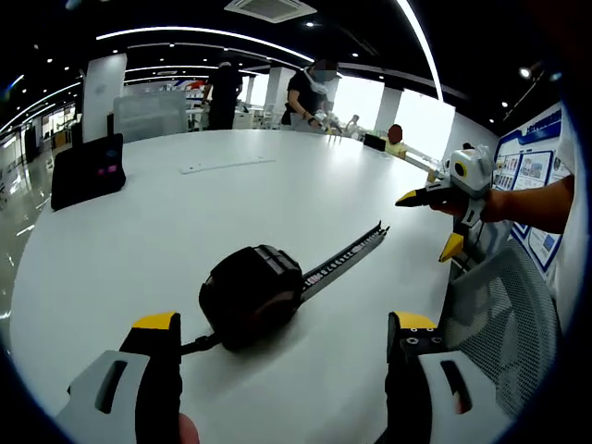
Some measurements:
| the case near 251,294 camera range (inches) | 4.6 |
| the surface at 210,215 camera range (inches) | 12.3 |
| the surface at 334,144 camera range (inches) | 47.7 |
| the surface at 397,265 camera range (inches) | 11.4 |
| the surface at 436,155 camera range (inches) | 149.7 |
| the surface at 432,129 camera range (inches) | 142.4 |
